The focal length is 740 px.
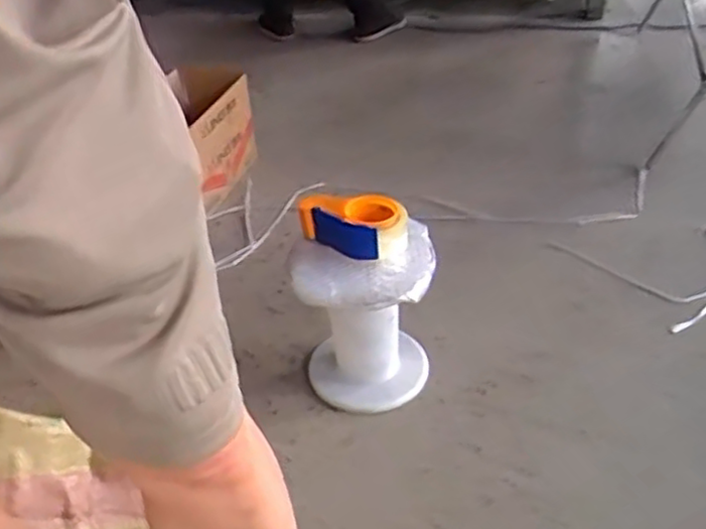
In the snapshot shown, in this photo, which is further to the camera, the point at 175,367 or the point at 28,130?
the point at 175,367

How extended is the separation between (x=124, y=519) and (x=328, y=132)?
55.20 inches

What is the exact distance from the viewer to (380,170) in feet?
6.573

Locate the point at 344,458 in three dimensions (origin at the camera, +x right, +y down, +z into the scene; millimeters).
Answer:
(-12, 295, 1115)

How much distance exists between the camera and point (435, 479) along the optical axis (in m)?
1.061

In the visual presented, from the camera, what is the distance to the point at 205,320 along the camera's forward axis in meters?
0.497

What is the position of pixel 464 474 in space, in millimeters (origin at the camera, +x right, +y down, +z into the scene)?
(161, 303, 1067)

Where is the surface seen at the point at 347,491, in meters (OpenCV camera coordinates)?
(-0.007, 0.330, 1.069)

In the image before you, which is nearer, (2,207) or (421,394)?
(2,207)

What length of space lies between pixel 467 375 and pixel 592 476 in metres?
0.245

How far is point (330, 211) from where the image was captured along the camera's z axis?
106.3 cm

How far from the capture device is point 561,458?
108.9cm

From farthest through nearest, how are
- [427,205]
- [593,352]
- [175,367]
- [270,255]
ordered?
[427,205], [270,255], [593,352], [175,367]

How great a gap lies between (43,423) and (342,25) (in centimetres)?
174.1

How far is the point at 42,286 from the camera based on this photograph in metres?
0.416

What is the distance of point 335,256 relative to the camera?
3.534ft

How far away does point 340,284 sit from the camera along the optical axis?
3.380 ft

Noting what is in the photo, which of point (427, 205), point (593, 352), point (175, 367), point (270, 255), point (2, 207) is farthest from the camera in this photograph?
point (427, 205)

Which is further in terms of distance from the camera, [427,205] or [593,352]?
[427,205]

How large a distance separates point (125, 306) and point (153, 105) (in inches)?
4.97

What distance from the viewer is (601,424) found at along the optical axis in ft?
3.829

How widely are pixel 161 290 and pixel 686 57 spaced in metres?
1.539

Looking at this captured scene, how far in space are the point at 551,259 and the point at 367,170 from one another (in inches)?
25.47
